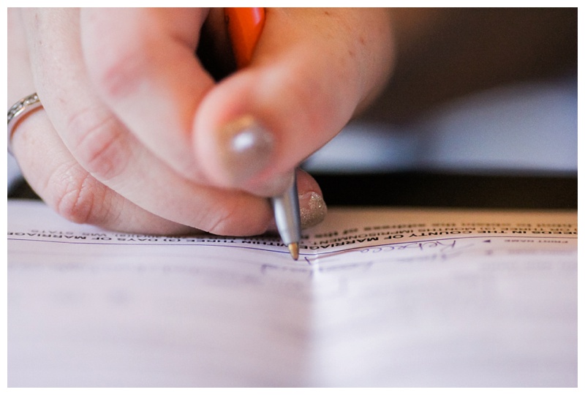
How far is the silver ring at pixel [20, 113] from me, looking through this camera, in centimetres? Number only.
17.4
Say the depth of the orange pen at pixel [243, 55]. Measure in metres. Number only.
0.144
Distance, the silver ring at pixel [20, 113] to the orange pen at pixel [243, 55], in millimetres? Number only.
68
